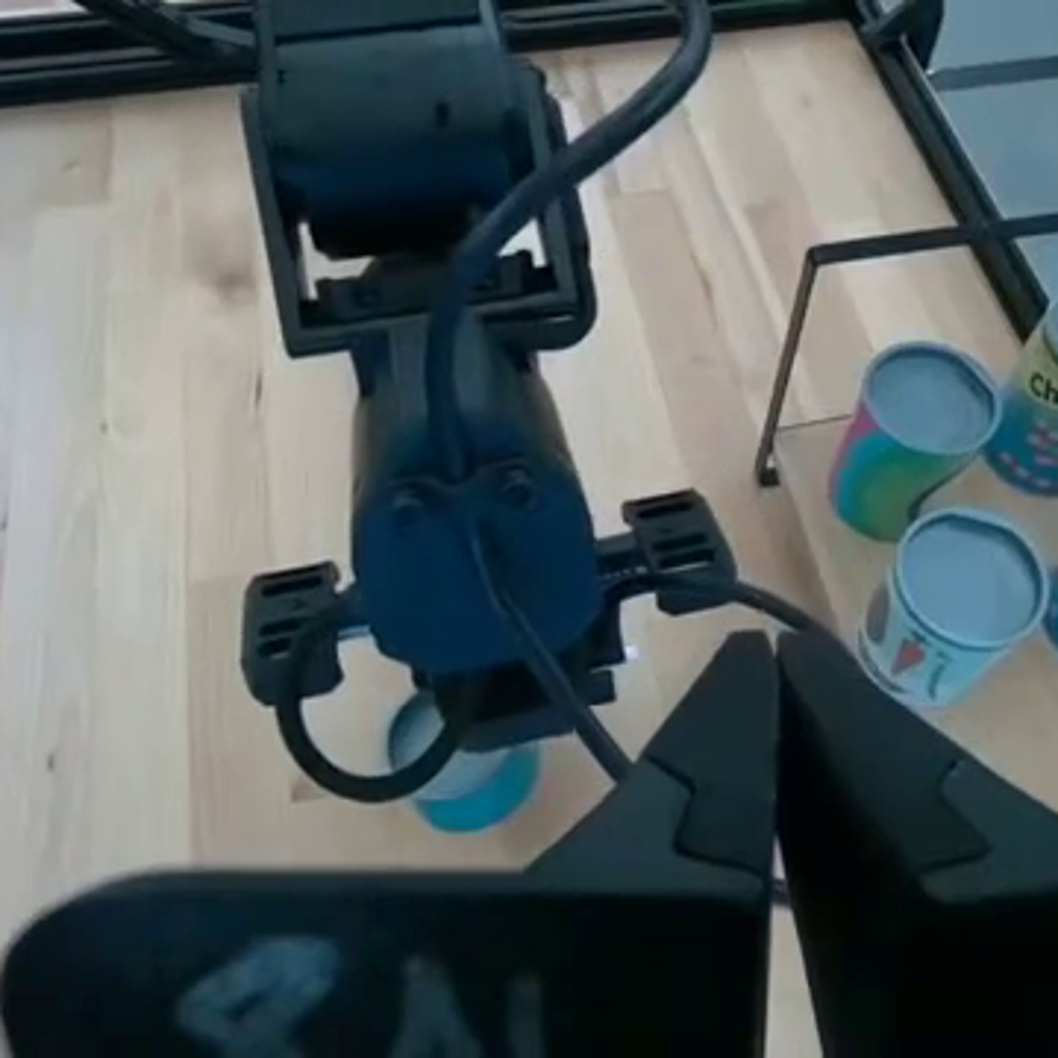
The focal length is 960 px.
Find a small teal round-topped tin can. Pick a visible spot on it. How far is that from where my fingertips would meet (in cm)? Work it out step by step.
Where the fingertips would meet: pixel (758, 687), depth: about 10.9 cm
Small teal round-topped tin can: pixel (924, 415), depth: about 44.1 cm
Forward = object depth - fingertip depth = 44.1 - 10.9 = 33.2 cm
Right of the fingertips: about 10.9 cm
Down from the fingertips: about -6.9 cm
Total distance = sqrt(forward^2 + right^2 + down^2) = sqrt(33.2^2 + 10.9^2 + (-6.9)^2) = 35.6 cm
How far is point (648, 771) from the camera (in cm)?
7.2
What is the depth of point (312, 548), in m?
0.53
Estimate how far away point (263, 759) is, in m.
0.47
